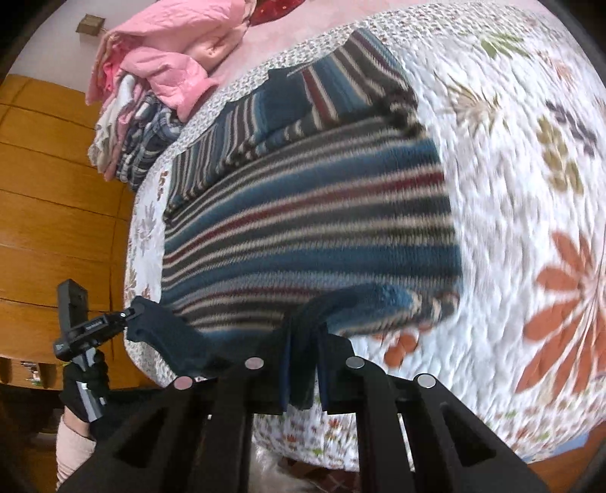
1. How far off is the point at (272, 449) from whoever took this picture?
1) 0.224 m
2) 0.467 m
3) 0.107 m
1
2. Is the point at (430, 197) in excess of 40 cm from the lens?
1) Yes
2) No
2
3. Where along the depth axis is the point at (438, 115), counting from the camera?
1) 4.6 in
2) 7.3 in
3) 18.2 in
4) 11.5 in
2
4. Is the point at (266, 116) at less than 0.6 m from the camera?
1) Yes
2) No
1
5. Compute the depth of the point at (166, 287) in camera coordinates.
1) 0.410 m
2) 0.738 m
1
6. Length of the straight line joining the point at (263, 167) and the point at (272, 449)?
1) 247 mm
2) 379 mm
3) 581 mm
2
